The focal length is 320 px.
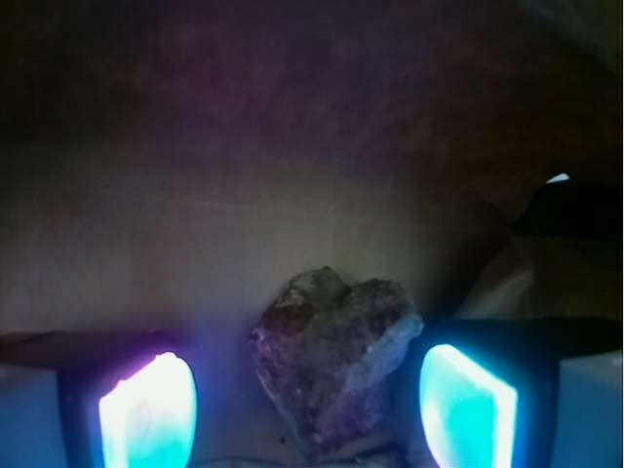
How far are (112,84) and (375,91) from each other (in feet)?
0.170

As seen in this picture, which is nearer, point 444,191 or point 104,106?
point 104,106

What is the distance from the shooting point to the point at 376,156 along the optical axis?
0.260 ft

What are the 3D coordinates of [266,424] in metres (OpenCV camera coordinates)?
(-0.007, 0.043, 0.073)

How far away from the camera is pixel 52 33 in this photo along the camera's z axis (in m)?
0.049

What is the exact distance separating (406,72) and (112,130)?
0.061 m

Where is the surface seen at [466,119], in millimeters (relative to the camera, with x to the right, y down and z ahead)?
(39, -28, 73)

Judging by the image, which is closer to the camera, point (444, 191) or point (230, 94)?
point (230, 94)

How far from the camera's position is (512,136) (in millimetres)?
76

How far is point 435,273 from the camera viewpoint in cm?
9.0

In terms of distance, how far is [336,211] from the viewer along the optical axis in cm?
8.2

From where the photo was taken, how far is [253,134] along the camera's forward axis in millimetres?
71

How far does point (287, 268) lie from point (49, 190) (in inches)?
2.15

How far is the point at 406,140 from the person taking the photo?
3.03 inches

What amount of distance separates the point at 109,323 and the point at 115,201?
26 mm

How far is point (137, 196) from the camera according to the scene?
2.76 inches

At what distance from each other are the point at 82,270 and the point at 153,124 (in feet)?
0.113

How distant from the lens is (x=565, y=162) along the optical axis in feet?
0.257

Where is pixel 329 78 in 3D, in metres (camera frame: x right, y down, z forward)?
(0.007, -0.032, 0.063)
